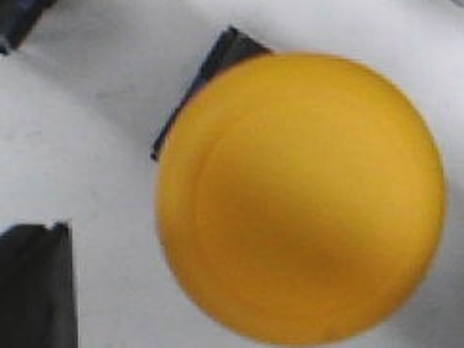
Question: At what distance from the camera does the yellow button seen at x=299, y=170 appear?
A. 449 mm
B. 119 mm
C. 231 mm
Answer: B. 119 mm

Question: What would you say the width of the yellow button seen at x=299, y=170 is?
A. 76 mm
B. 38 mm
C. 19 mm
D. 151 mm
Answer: B. 38 mm

